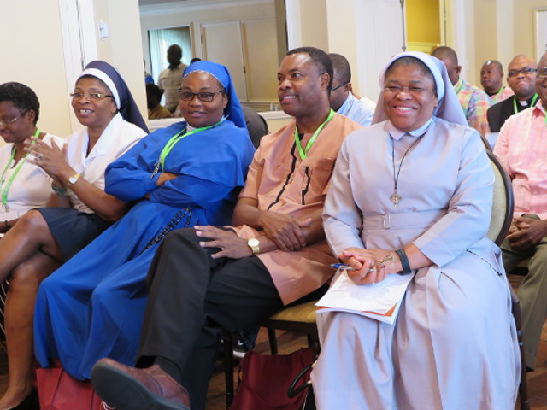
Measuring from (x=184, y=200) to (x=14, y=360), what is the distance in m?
0.98

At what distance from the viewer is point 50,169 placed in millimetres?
3146

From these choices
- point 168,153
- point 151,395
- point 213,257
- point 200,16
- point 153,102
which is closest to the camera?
point 151,395

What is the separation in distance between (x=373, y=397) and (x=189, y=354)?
643 millimetres

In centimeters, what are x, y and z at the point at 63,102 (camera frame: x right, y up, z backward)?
(-143, 70, -488)

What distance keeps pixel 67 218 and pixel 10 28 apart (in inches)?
85.2

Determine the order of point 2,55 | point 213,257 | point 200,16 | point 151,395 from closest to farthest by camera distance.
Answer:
point 151,395
point 213,257
point 2,55
point 200,16

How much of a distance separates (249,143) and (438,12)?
28.2ft

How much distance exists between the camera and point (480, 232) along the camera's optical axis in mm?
2357

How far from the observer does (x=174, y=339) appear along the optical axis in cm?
235

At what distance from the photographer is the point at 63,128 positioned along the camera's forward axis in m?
4.92

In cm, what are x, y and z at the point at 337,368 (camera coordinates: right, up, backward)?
(20, -51, -218)

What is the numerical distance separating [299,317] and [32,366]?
126 cm

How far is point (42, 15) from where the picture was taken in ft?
15.7

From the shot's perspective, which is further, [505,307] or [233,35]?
[233,35]

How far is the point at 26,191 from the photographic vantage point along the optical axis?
12.2 ft

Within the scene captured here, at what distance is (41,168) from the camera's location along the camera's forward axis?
3.34m

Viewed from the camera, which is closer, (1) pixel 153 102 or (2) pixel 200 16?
(1) pixel 153 102

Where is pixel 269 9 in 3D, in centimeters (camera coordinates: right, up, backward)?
(-4, 221, -804)

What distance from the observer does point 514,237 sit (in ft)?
9.80

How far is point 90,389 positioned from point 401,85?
166cm

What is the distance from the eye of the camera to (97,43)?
5.09 metres

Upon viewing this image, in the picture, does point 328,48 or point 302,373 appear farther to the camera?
point 328,48
